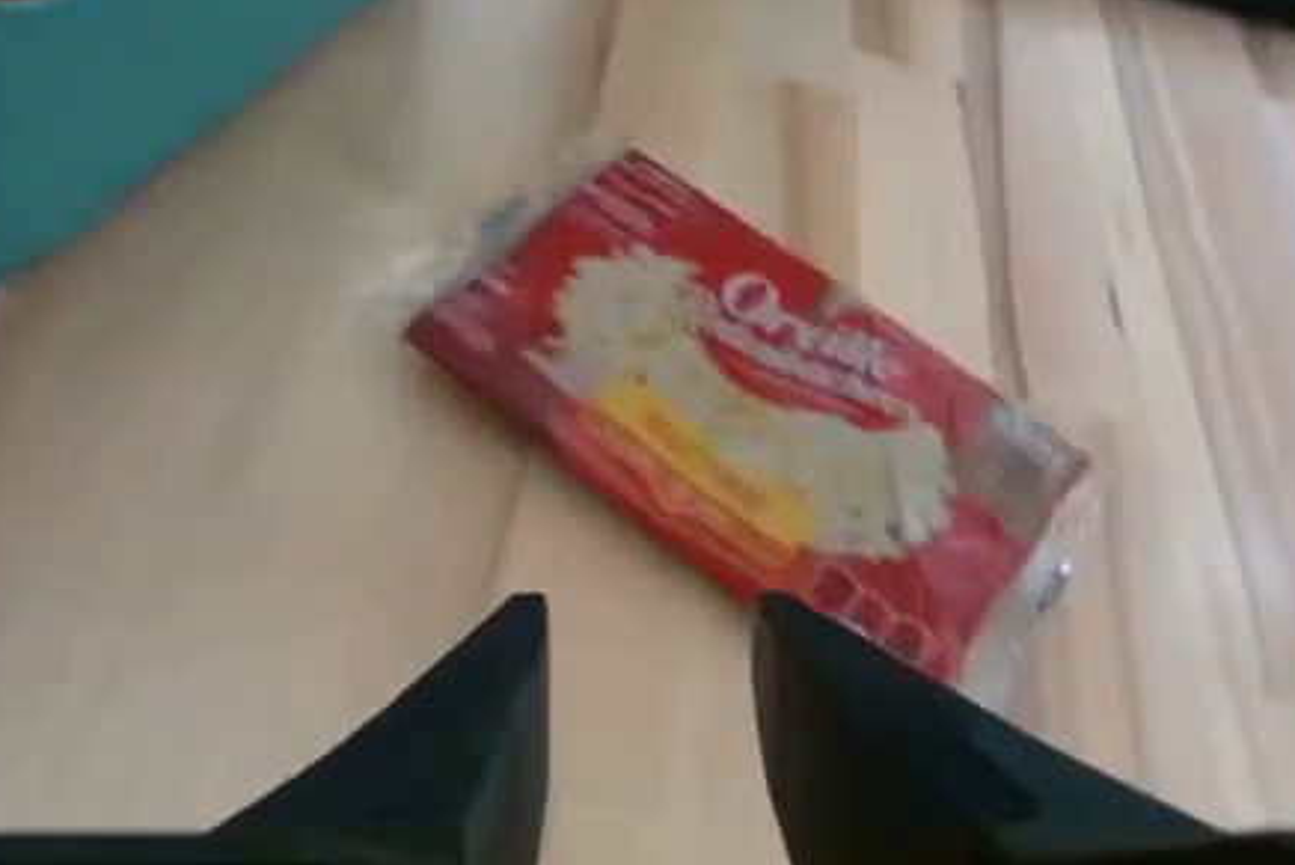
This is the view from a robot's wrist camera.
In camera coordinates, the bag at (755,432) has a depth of 0.243 metres.
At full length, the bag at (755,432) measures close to 0.182 metres.
